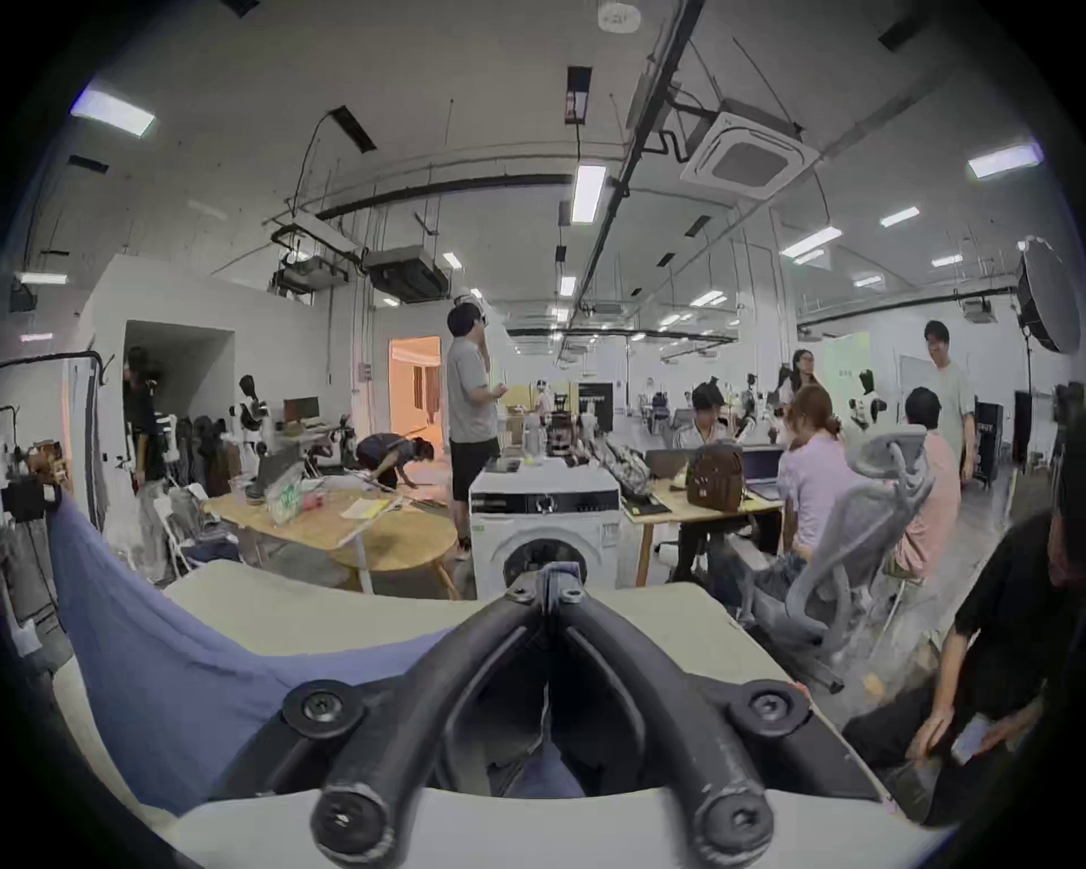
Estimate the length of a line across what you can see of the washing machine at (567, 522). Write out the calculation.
Real span ≈ 59.2 cm
Opposite edges: (471, 530), (623, 518)
Apparent span = √((623 − 471)² + (530 − 518)²) = 152 px
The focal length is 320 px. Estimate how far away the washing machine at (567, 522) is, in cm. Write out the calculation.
Depth = focal length × real span / apparent span = 320 × 59.2 / 152 = 124.6 cm
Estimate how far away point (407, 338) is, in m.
5.754
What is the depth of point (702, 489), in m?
1.183
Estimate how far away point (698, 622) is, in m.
0.756
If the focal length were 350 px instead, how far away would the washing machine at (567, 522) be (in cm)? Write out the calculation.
Depth = focal length × real span / apparent span = 350 × 59.2 / 152 = 136.3 cm
